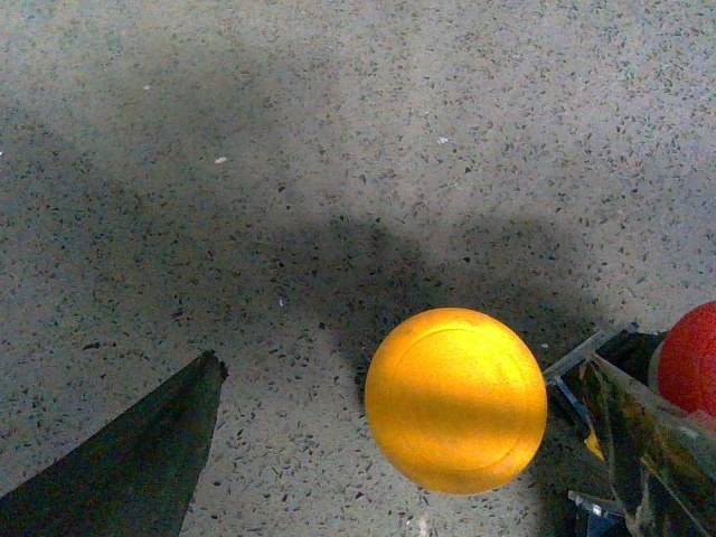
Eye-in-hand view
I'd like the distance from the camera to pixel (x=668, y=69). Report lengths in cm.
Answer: 20.0 centimeters
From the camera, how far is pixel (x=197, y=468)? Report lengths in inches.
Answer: 3.5 inches
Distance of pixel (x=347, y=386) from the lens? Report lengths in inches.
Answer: 6.5 inches
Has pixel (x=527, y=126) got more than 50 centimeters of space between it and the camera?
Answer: No
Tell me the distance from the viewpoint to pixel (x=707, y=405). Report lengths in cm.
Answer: 8.6 centimeters
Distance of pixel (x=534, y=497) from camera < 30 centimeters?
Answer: Yes
